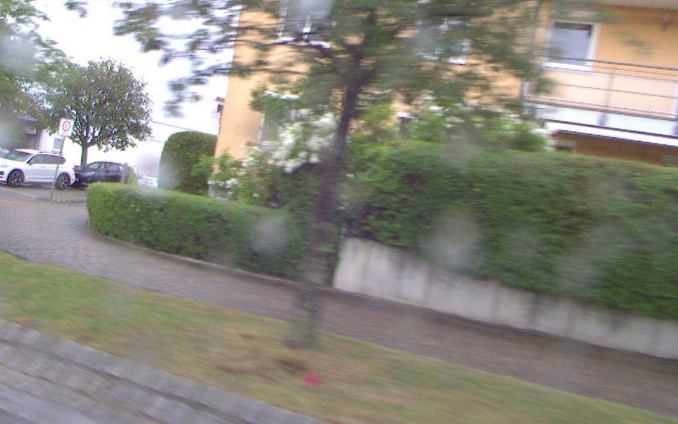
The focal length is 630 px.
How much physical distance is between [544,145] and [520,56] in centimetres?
507

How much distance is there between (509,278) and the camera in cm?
861

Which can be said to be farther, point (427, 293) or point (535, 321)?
point (427, 293)

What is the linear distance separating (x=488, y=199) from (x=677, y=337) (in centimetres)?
284

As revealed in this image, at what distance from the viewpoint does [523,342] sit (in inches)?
321

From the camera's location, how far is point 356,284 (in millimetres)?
9933

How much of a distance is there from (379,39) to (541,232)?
4.81 metres

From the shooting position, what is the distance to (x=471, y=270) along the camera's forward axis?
29.2ft

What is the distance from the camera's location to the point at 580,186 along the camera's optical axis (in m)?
8.20

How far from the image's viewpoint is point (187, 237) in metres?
11.1

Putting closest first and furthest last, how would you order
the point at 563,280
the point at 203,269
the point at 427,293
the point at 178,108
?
the point at 178,108
the point at 563,280
the point at 427,293
the point at 203,269

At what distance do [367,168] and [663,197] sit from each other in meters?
4.23

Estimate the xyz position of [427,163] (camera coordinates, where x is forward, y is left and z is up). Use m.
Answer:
(9.15, -1.26, 0.68)

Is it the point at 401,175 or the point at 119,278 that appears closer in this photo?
the point at 119,278

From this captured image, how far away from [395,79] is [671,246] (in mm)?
5421

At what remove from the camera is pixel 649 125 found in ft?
41.3

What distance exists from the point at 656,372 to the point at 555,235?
6.35ft

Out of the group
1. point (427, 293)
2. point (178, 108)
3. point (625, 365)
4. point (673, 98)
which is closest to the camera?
point (178, 108)

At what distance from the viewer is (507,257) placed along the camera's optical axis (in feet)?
28.2

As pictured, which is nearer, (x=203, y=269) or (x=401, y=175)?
(x=401, y=175)

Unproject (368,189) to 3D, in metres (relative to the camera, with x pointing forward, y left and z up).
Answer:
(9.81, -0.44, 0.33)

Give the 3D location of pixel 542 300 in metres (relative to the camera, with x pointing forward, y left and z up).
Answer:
(8.89, -2.78, -1.16)

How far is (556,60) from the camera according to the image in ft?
15.1
